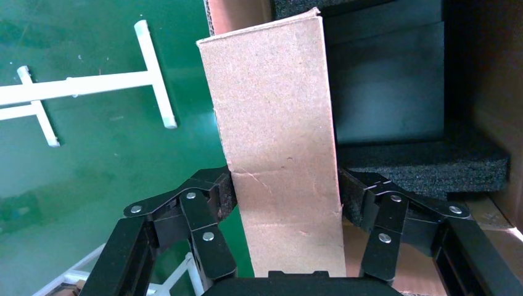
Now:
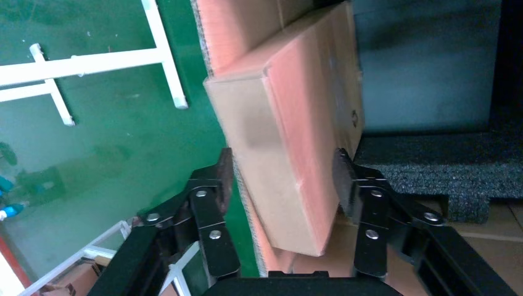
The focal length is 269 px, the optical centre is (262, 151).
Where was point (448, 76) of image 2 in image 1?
[408, 93]
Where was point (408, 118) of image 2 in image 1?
[378, 129]
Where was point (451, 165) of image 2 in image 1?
[414, 166]
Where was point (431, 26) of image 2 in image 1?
[391, 53]
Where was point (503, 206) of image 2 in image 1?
[459, 200]
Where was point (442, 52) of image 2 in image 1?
[402, 74]
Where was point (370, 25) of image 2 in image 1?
[343, 52]
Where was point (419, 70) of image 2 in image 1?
[385, 89]
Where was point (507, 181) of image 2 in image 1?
[458, 178]
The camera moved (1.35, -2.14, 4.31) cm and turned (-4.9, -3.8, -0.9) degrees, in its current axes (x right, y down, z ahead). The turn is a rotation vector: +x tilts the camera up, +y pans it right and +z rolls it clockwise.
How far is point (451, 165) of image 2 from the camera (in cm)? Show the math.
Same point in image 1: (414, 166)
Lens distortion: small
Without the rotation = (414, 166) rotated by (4.9, 3.8, 0.9) degrees = (438, 146)
Disparity in y = 146 - 165 = -19 px
Pixels from centre = 146 - 151 = -5 px
Depth = (focal length * move down - pixels from centre * move ahead) / disparity = (269 * (-2.14) - (-5) * 4.31) / (-19) = (-575.66 - (-21.55)) / (-19) = -554.11 / (-19) = 29.2 cm
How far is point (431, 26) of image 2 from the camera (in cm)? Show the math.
Same point in image 1: (391, 53)
Lens distortion: small
Without the rotation = (391, 53) rotated by (4.9, 3.8, 0.9) degrees = (421, 24)
Disparity in x = 421 - 431 = -10 px
Pixels from centre = 421 - 262 = 159 px
Depth = (focal length * move right - pixels from centre * move ahead) / disparity = (269 * 1.35 - 159 * 4.31) / (-10) = (363.15 - 685.29) / (-10) = -322.14 / (-10) = 32.2 cm
